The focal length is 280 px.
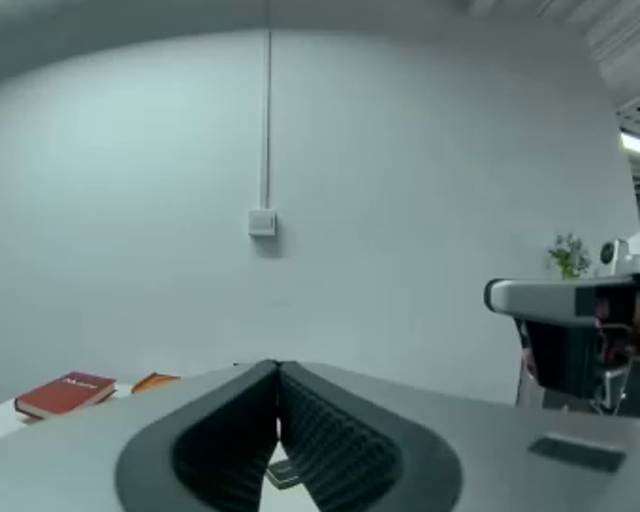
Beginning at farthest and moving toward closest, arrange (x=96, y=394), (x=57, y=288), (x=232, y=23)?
1. (x=232, y=23)
2. (x=57, y=288)
3. (x=96, y=394)

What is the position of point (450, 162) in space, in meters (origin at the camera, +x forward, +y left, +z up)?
(1.033, -0.508, 0.344)

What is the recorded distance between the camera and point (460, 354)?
39.58 inches

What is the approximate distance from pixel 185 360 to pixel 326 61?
49.99 inches

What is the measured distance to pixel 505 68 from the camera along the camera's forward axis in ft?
3.58

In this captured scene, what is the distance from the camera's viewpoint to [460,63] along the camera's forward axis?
3.497 ft

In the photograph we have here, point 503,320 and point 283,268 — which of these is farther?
point 503,320

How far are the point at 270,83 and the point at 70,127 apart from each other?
91.8 cm

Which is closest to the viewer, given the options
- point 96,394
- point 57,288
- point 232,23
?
point 96,394

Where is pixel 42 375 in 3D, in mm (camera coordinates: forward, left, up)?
(822, 1134, -553)

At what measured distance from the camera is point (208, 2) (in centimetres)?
95.9

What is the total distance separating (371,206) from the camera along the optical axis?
993mm

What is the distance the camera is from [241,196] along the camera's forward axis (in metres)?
0.95

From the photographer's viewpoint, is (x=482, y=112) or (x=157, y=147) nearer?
(x=157, y=147)

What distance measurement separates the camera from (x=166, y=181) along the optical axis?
3.012ft

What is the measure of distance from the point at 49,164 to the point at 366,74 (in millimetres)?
1423

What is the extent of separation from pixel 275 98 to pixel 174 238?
651mm

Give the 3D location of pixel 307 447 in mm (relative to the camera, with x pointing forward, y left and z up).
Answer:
(95, 2, -69)

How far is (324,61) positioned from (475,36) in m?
0.79

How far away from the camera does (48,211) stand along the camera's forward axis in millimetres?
853

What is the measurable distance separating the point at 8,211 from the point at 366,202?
5.199ft

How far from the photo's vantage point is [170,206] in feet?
3.01

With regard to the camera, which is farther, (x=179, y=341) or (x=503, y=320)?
(x=503, y=320)
